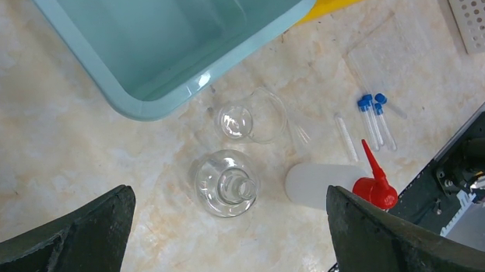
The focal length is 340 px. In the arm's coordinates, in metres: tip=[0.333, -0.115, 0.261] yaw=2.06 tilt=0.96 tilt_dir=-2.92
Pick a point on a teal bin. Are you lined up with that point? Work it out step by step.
Teal bin: pixel (158, 25)
Spot straight below the gripper: (150, 177)
Error right in the picture ≈ 0.005 m
Error up in the picture ≈ 0.174 m
Picture right, in the arm's axes = (cos(yaw), sin(yaw)) = (cos(2.06), sin(2.06)) = (-0.470, 0.883)
Picture up, in the arm's axes = (-sin(yaw), cos(yaw)) = (-0.883, -0.470)
Move = error right × picture right + error up × picture up = 0.005 × (-0.470, 0.883) + 0.174 × (-0.883, -0.470) = (-0.156, -0.077) m
Goal = tip + move = (0.333, -0.115) + (-0.156, -0.077) = (0.177, -0.192) m
Distance to move = √((-0.156)² + (-0.077)²) = 0.174 m
Lined up (within 0.02 m)? 0.174 ≥ 0.02, so no
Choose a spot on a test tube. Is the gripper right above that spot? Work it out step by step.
Test tube: pixel (364, 105)
Spot straight below the gripper: (150, 177)
Error right in the picture ≈ 0.316 m
Error up in the picture ≈ 0.105 m
Picture right, in the arm's axes = (cos(yaw), sin(yaw)) = (cos(2.06), sin(2.06)) = (-0.470, 0.883)
Picture up, in the arm's axes = (-sin(yaw), cos(yaw)) = (-0.883, -0.470)
Move = error right × picture right + error up × picture up = 0.316 × (-0.470, 0.883) + 0.105 × (-0.883, -0.470) = (-0.241, 0.230) m
Goal = tip + move = (0.333, -0.115) + (-0.241, 0.230) = (0.092, 0.115) m
Distance to move = √((-0.241)² + 0.230²) = 0.333 m
Lined up (within 0.02 m)? 0.333 ≥ 0.02, so no
